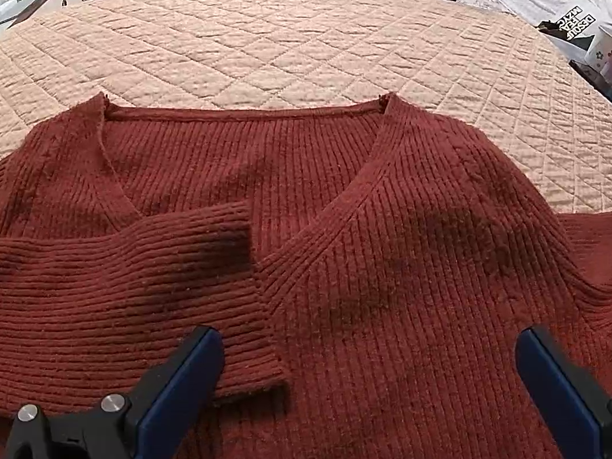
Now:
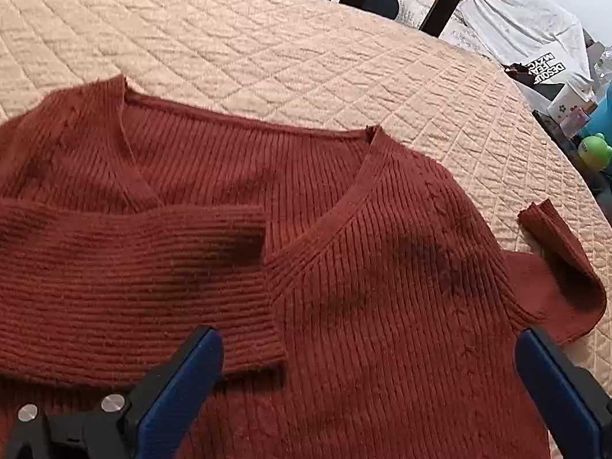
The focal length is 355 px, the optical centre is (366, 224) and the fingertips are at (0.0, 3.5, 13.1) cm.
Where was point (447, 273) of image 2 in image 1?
[492, 251]
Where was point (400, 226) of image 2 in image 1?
[425, 201]
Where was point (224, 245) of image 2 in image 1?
[203, 252]
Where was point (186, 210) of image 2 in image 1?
[161, 220]
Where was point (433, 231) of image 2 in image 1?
[468, 202]
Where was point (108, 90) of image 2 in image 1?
[88, 110]
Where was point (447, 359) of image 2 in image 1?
[500, 359]
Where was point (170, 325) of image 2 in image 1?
[150, 352]
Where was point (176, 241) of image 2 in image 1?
[149, 255]
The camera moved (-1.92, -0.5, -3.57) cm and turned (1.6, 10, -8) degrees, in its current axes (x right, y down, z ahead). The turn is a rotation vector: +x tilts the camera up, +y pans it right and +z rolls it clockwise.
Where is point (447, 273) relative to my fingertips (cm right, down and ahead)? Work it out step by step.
In image 1: (492, 251)
Lens distortion: too large to triangulate
Depth by eye ≈ 19.8 cm
Right of the camera ≈ 4.7 cm
Down from the camera ≈ 2.8 cm
Offset = (right, down, depth) - fingertips = (4.7, 2.8, 19.8) - (0.0, 3.5, 13.1) = (4.7, -0.7, 6.7) cm
Between the fingers? no
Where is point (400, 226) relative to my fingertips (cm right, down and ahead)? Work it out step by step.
In image 1: (425, 201)
Lens distortion: small
Without the rotation = (425, 201) rotated by (-1.6, -10, 8) degrees = (365, 215)
Shift in x = 365 - 400 = -35 px
Pixels from centre = 365 - 366 = -1 px
Depth = (focal length × move right - pixels from centre × move ahead) / shift = (355 × (-1.92) - (-1) × (-3.57)) / (-35) = (-681.6 - 3.57) / (-35) = -685.17 / (-35) = 19.6 cm
Right of the camera = (x - centre x) × depth / focal length = (400 - 366) × 19.6 / 355 = 1.9 cm
Down from the camera = (y - centre y) × depth / focal length = (226 - 224) × 19.6 / 355 = 0.1 cm
Offset = (right, down, depth) - fingertips = (1.9, 0.1, 19.6) - (0.0, 3.5, 13.1) = (1.9, -3.4, 6.5) cm
Between the fingers? no
